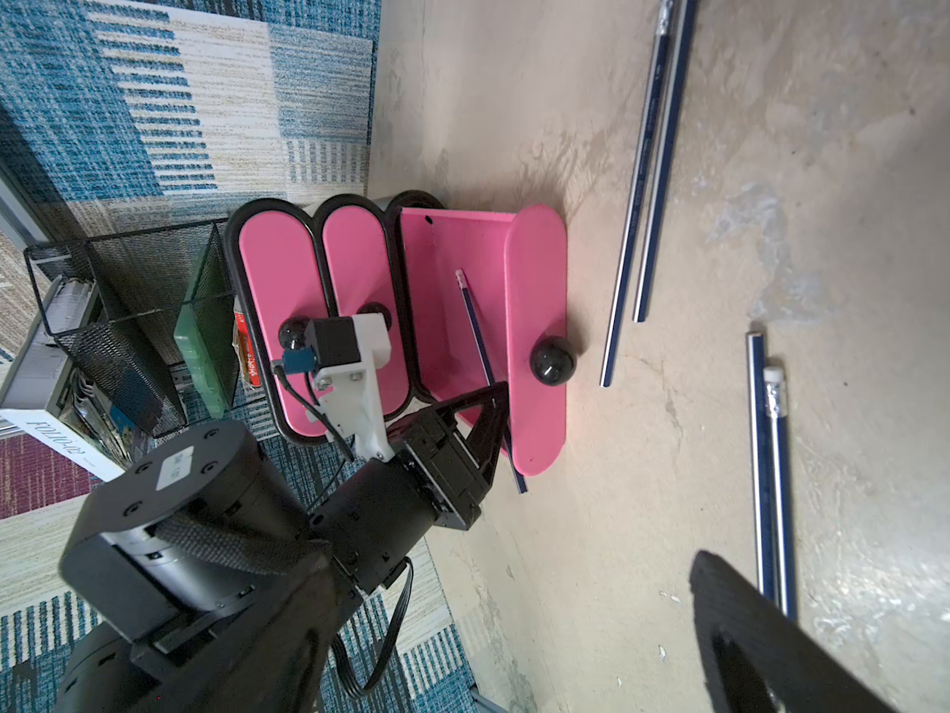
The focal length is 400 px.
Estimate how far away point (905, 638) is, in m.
0.154
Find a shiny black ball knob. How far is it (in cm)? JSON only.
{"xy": [555, 355], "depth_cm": 25.4}
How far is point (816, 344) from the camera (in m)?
0.157
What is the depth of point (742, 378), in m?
0.185
